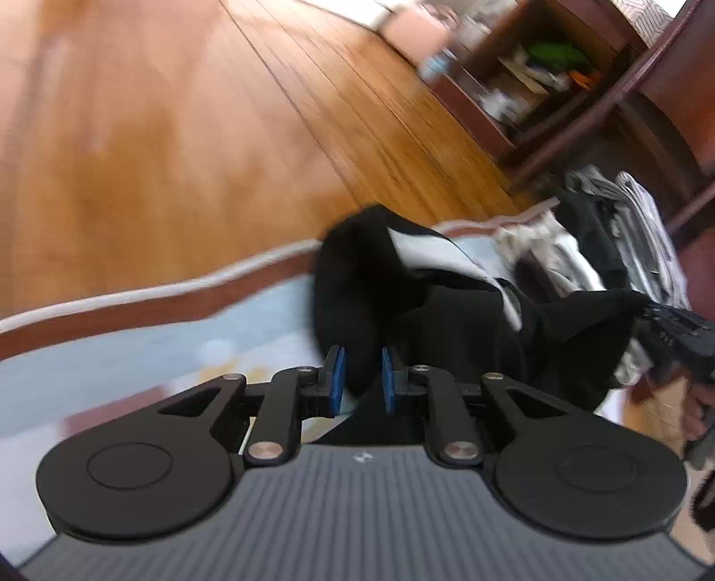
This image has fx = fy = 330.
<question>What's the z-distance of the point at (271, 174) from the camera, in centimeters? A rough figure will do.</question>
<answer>~29 cm.</answer>
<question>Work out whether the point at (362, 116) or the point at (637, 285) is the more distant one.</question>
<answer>The point at (362, 116).</answer>
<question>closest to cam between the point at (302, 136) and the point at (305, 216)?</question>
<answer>The point at (305, 216).</answer>
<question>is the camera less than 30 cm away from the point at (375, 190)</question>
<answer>No.</answer>
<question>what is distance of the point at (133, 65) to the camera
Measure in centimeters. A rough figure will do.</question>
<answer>~24 cm.</answer>
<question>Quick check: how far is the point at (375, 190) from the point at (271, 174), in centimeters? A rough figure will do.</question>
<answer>~14 cm.</answer>
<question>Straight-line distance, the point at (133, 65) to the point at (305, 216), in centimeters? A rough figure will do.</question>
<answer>~29 cm.</answer>
